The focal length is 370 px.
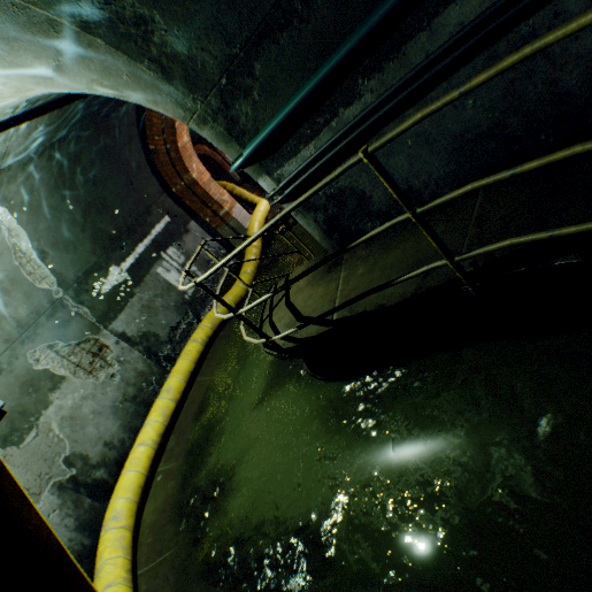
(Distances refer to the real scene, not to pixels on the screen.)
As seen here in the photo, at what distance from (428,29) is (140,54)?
236cm

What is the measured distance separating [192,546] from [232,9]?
18.0 ft

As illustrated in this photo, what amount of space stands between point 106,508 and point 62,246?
450 centimetres

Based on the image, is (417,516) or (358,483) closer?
(417,516)

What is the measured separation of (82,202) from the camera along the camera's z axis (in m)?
7.17

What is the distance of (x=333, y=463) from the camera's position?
3818 millimetres

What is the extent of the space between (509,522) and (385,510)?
0.99m

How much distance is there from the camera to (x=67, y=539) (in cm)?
448

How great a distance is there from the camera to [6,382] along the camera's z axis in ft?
17.3

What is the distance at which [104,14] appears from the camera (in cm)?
289

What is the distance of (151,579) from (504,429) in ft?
13.9

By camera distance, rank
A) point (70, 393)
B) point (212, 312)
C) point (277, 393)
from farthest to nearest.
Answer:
point (212, 312) → point (70, 393) → point (277, 393)

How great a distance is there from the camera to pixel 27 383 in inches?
217

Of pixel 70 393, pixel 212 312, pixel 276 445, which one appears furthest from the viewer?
pixel 212 312

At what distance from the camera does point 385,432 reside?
3.60 metres

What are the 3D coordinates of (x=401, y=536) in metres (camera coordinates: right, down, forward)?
(0.83, 1.88, 2.83)

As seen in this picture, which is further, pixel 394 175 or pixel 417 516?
pixel 394 175

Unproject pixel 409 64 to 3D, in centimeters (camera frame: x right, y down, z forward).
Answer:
(93, -187, 304)

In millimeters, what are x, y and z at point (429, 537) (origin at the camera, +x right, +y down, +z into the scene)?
(987, 1791, 2680)

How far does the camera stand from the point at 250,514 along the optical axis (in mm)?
4233

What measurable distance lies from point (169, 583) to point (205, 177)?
889 centimetres

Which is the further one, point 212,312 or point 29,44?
point 212,312

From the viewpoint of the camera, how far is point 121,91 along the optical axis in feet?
11.5
